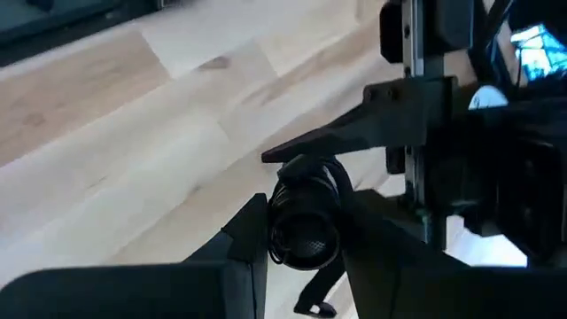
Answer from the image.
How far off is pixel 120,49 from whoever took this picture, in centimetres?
21.7 centimetres.
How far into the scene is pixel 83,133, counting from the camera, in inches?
7.9 inches.
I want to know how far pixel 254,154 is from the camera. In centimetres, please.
27.3 centimetres.
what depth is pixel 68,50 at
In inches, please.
7.8 inches.
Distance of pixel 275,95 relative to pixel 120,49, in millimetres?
140 millimetres.
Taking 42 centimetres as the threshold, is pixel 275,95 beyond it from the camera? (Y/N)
N.
